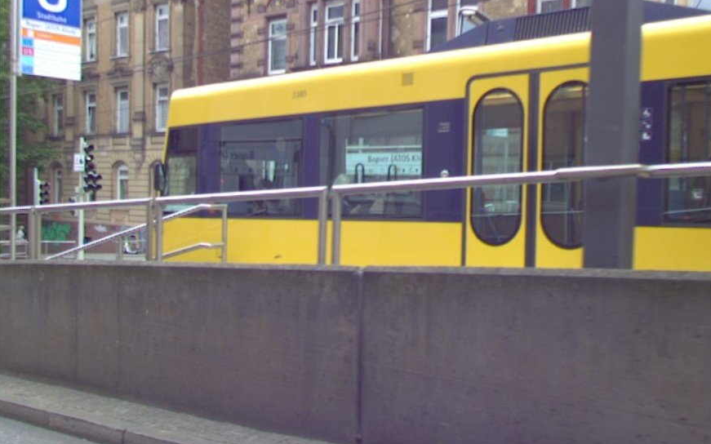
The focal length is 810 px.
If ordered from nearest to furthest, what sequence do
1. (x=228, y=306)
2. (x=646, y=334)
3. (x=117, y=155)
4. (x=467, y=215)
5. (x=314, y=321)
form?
1. (x=646, y=334)
2. (x=314, y=321)
3. (x=228, y=306)
4. (x=467, y=215)
5. (x=117, y=155)

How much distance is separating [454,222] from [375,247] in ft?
3.32

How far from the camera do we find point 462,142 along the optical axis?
26.6 ft

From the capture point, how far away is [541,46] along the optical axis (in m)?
7.62

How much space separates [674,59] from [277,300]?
12.9ft

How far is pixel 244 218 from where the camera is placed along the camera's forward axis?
394 inches

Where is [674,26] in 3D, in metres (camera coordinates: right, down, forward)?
(2.63, -1.57, 6.91)

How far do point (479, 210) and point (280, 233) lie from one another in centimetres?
259

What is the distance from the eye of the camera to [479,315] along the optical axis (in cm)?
438

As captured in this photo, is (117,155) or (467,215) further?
(117,155)

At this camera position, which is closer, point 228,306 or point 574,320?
point 574,320

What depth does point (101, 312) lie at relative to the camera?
653cm

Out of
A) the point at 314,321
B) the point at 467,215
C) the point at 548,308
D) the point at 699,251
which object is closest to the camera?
the point at 548,308

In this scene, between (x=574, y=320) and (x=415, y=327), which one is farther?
(x=415, y=327)

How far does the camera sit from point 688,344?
12.3 feet

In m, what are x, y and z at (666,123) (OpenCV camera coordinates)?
(2.62, -0.81, 7.05)

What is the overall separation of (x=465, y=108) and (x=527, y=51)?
0.79m

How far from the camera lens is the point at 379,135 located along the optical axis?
11822 mm

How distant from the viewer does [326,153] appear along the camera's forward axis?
12.4 m

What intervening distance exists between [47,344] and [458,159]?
166 inches

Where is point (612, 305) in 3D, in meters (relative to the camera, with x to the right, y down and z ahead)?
(1.22, 0.39, 3.96)

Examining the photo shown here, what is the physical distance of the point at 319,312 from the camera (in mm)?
5072

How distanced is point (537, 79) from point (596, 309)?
404cm
